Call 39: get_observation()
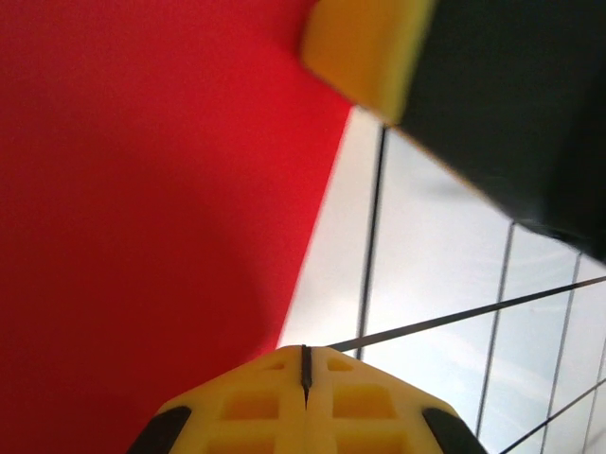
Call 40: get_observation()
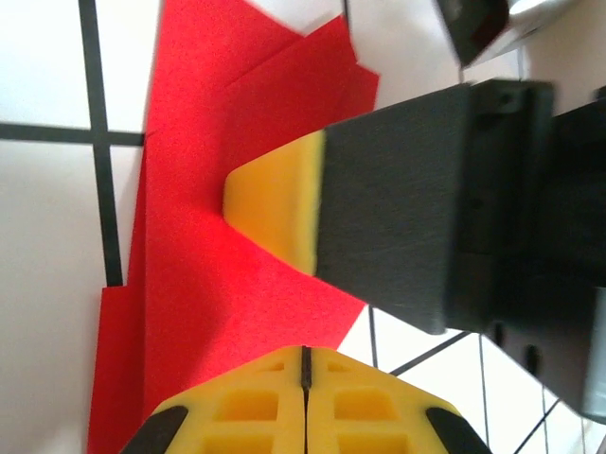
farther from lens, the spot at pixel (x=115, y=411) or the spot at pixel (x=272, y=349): The spot at pixel (x=272, y=349)
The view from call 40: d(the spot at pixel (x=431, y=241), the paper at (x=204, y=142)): 0.072m
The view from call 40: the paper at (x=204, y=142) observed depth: 0.114m
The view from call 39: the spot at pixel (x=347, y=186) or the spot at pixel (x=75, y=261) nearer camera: The spot at pixel (x=75, y=261)
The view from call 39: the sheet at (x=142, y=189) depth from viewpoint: 0.085m
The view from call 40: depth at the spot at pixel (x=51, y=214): 0.088m
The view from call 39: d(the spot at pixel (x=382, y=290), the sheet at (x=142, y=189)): 0.091m
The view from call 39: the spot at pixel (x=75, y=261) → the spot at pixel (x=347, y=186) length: 0.079m
